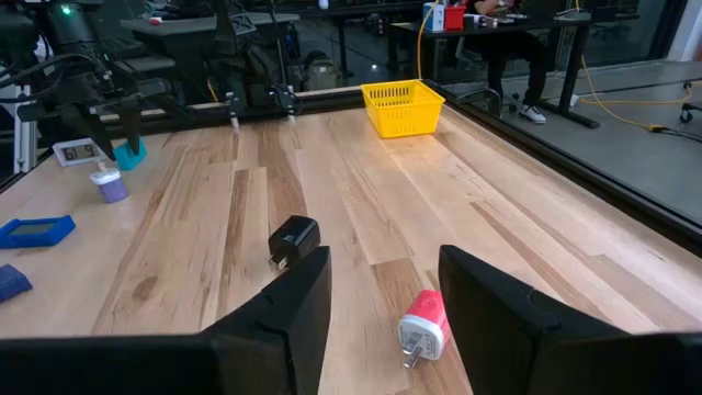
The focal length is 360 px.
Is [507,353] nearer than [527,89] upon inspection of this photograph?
Yes

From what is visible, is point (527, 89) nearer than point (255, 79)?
No

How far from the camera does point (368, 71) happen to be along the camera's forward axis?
12.952ft

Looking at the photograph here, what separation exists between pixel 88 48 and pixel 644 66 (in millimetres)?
6316

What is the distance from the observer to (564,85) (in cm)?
351.2

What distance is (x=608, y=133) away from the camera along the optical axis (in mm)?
3195

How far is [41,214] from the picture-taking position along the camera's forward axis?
17.63 inches

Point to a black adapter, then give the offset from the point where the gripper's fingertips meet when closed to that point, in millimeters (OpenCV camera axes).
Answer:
(292,239), offset (-66, 17, 202)

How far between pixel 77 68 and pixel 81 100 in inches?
1.67

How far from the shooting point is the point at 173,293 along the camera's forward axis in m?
0.309

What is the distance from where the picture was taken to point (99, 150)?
21.44 inches

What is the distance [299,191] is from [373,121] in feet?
0.844

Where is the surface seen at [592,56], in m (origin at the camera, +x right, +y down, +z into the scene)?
(3.118, -1.873, 4.621)

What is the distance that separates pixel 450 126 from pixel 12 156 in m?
0.774

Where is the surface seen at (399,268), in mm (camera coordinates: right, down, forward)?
(39, 62, 318)

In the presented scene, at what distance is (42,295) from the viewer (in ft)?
1.035

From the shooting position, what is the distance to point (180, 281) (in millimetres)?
321

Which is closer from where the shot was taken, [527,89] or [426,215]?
[426,215]
